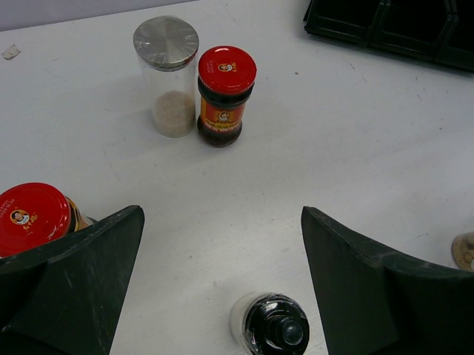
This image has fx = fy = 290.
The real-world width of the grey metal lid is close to 6.6 centimeters.
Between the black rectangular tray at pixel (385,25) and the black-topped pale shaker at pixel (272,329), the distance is 54.5 centimeters.
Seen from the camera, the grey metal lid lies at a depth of 30.6 centimeters.
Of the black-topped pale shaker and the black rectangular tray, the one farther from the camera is the black rectangular tray.
